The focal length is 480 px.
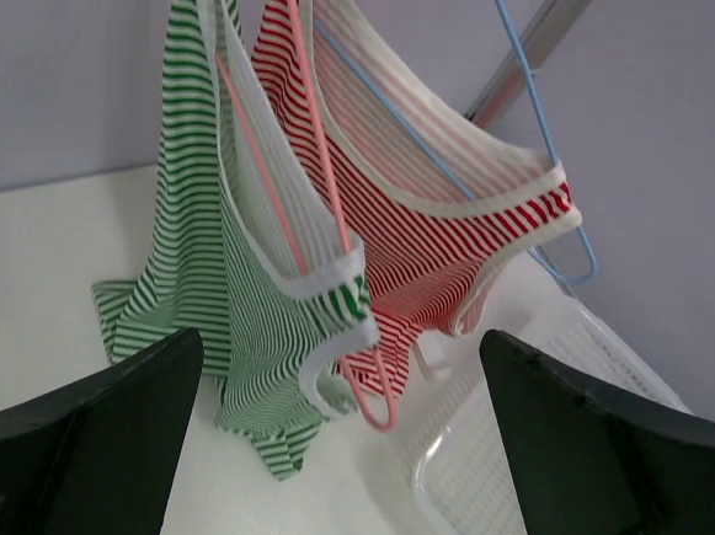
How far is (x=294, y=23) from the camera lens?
0.367 m

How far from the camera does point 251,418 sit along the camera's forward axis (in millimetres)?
415

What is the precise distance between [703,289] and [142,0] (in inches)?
30.23

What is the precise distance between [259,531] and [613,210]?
0.669m

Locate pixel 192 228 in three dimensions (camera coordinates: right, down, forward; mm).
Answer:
(-144, -34, 416)

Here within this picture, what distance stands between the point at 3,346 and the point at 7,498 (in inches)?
20.82

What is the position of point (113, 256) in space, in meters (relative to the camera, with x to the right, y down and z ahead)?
(-0.289, -0.013, 0.562)

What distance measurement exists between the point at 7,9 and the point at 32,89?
0.085 metres

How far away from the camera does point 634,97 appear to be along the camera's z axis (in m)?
0.678

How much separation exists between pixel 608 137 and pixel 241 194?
61.7 centimetres

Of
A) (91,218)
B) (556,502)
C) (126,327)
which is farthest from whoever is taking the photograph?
(91,218)

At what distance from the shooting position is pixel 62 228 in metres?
0.558

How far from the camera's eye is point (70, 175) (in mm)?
587

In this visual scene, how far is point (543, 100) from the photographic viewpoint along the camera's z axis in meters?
0.799

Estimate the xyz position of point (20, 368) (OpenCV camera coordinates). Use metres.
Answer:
(-0.345, 0.103, 0.478)

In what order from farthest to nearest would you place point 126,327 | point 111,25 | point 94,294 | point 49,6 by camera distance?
point 94,294 → point 126,327 → point 111,25 → point 49,6

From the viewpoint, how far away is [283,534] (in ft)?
1.589

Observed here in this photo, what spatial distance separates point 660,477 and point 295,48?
0.385 m

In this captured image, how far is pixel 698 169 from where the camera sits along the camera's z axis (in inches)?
25.00

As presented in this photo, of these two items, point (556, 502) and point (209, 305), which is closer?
point (556, 502)

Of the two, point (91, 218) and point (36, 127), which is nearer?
point (36, 127)

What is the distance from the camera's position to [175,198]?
1.291 feet

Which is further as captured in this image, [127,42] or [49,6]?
[127,42]
